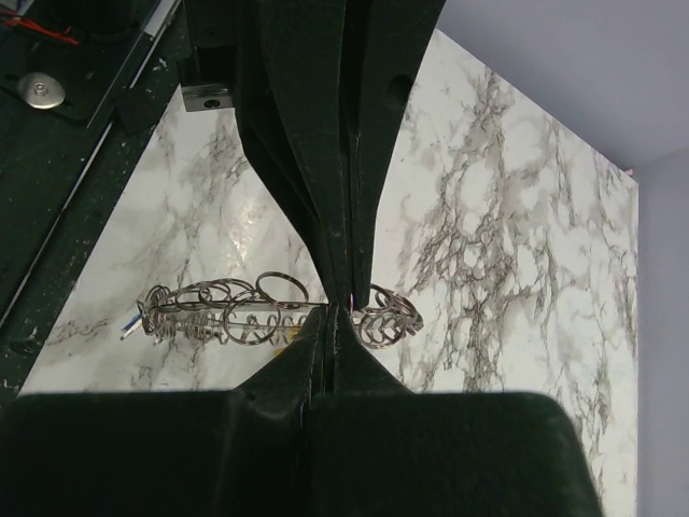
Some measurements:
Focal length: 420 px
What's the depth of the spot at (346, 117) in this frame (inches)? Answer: about 4.8 inches
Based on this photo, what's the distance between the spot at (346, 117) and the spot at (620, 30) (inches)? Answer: about 24.3 inches
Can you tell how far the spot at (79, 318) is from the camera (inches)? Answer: about 12.1 inches
